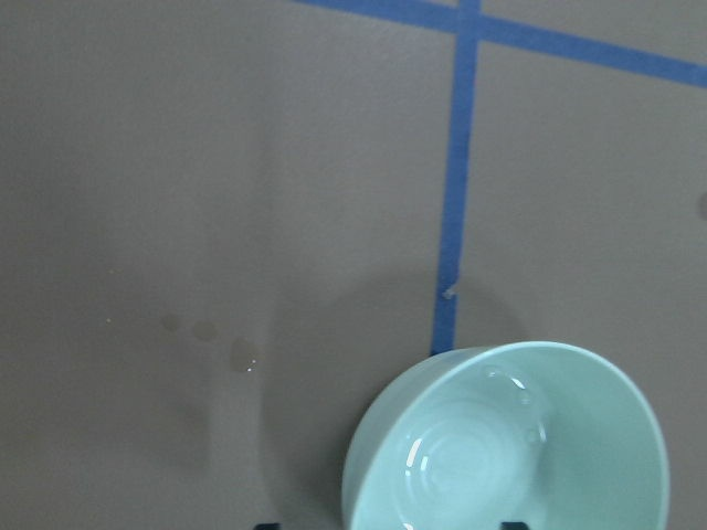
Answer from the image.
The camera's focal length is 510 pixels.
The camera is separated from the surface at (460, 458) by 23 centimeters.
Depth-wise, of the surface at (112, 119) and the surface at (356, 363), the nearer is the surface at (112, 119).
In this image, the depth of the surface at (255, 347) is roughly 20 centimeters.
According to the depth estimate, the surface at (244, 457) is 20 centimeters from the camera.
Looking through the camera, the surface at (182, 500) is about 20 centimeters away.
